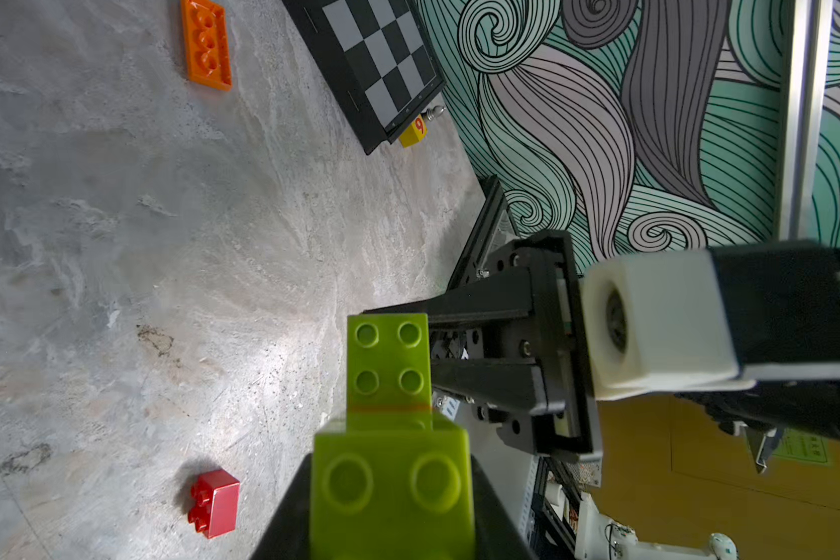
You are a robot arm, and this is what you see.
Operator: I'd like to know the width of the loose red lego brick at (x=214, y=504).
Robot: The breadth of the loose red lego brick at (x=214, y=504) is about 3.0 cm.
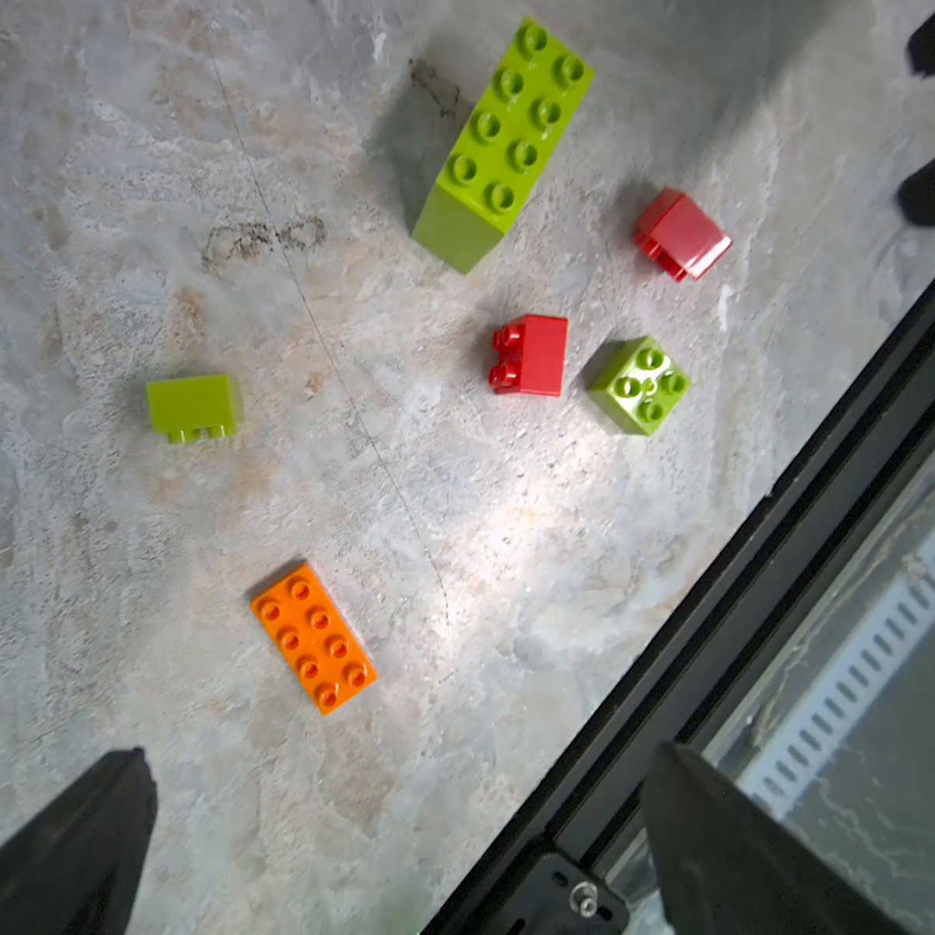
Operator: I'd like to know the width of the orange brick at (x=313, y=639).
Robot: The breadth of the orange brick at (x=313, y=639) is about 3.3 cm.
